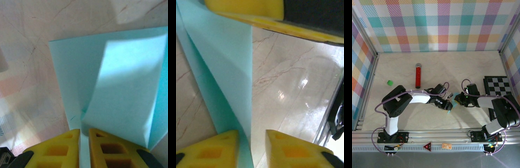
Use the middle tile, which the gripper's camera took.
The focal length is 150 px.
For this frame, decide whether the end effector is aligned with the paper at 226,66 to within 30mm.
no
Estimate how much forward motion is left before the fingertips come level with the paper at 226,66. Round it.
~0.01m
